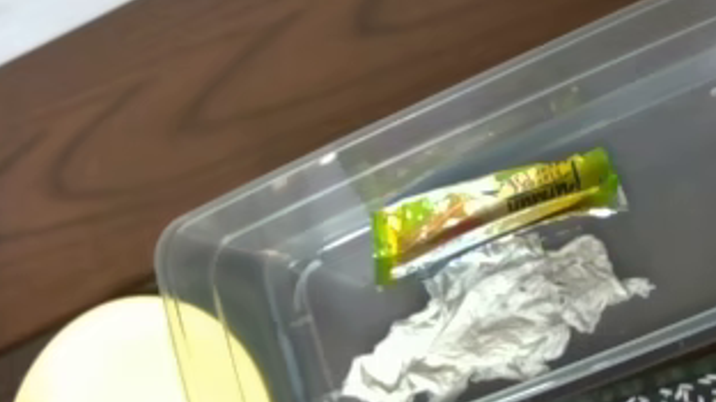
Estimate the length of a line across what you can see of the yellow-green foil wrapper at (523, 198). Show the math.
True span ≈ 13.3 cm
Opposite edges: (374, 249), (612, 169)
Apparent span = √((612 − 374)² + (249 − 169)²) = 251 px
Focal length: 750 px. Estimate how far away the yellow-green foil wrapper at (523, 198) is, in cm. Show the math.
Distance = focal length × true span ÷ apparent span = 750 × 13.3 ÷ 251 = 39.7 cm
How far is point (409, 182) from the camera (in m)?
0.406
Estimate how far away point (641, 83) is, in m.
0.384
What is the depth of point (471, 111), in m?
0.374
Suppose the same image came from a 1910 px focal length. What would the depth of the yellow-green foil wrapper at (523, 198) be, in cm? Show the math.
Distance = focal length × true span ÷ apparent span = 1910 × 13.3 ÷ 251 = 101.2 cm
